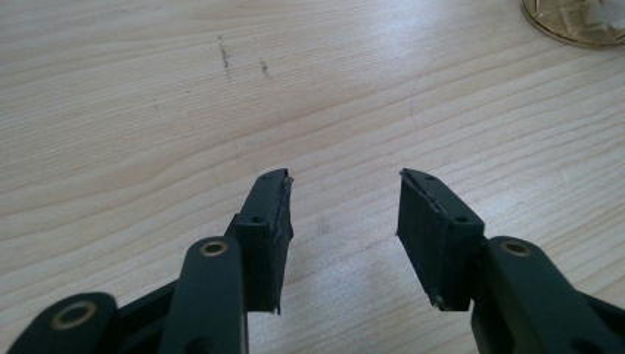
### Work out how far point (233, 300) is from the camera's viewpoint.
5.6 cm

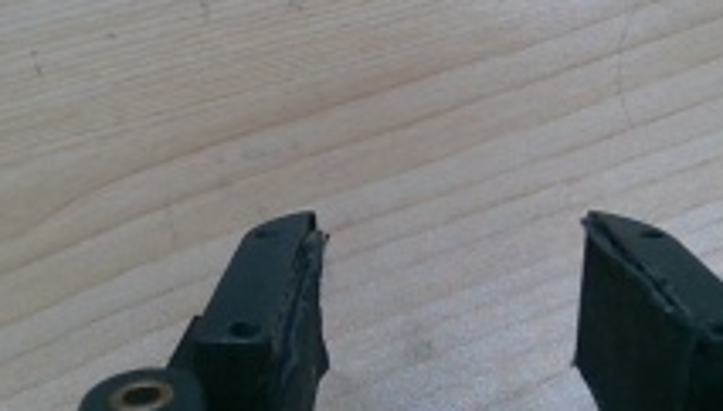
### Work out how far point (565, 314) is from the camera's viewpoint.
14.0 cm

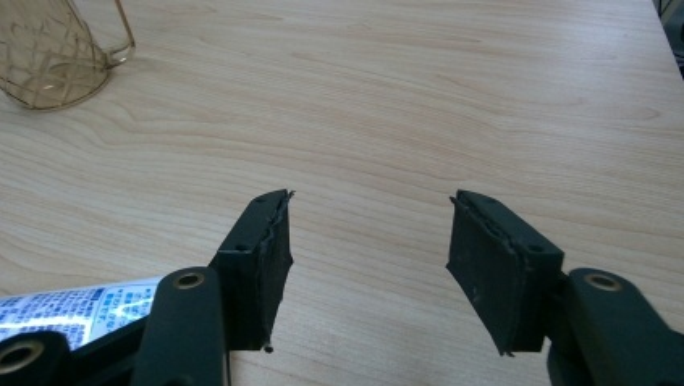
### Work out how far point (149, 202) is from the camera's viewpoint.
19.6 cm

